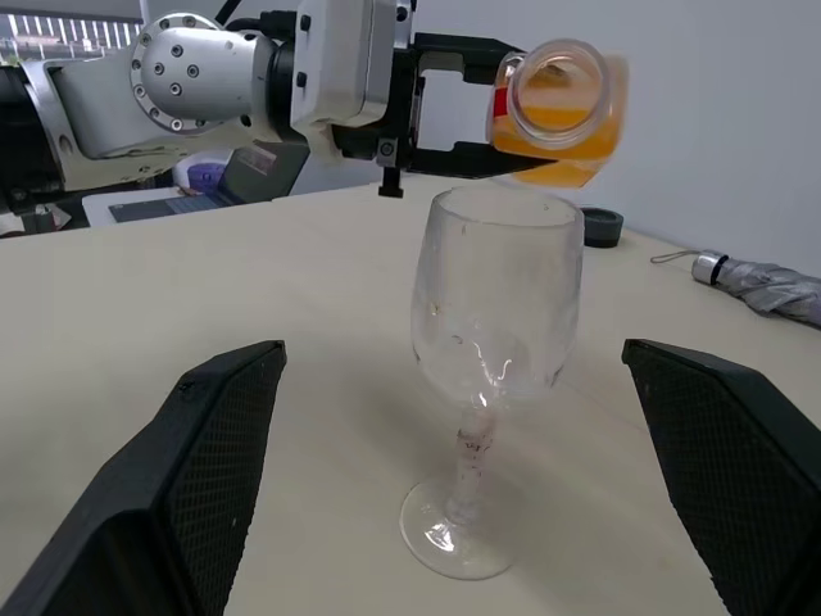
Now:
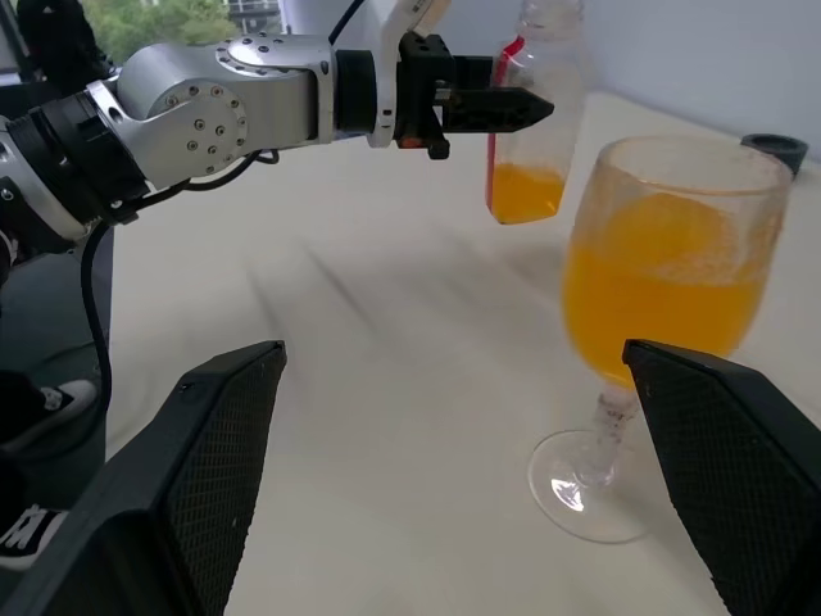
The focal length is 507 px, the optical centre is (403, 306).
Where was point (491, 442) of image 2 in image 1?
[362, 493]
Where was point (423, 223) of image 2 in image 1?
[294, 287]
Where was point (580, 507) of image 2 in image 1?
[450, 547]
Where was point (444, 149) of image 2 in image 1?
moved
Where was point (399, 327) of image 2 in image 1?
hidden
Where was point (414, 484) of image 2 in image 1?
[282, 545]
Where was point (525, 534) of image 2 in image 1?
[397, 582]
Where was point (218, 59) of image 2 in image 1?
moved
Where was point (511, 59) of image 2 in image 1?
moved
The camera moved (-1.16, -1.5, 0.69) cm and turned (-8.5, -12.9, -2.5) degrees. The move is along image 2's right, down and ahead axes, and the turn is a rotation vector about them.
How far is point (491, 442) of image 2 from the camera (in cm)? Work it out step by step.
Same point in image 1: (362, 493)
Lens distortion: small
Corrected for the turn = (362, 493) rotated by (8.5, 12.9, 2.5) degrees = (470, 413)
Parallax in y = 413 - 442 = -29 px
Pixels from centre = 413 - 306 = 107 px
Depth = (focal length * move down - pixels from centre * move ahead) / parallax = (507 * (-1.5) - 107 * 0.69) / (-29) = (-760.5 - 73.83) / (-29) = -834.33 / (-29) = 28.8 cm
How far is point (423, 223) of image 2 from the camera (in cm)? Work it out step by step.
Same point in image 1: (294, 287)
Lens distortion: small
Corrected for the turn = (294, 287) rotated by (8.5, 12.9, 2.5) degrees = (412, 209)
Parallax in y = 209 - 223 = -14 px
Pixels from centre = 209 - 306 = -97 px
Depth = (focal length * move down - pixels from centre * move ahead) / parallax = (507 * (-1.5) - (-97) * 0.69) / (-14) = (-760.5 - (-66.93)) / (-14) = -693.57 / (-14) = 49.5 cm
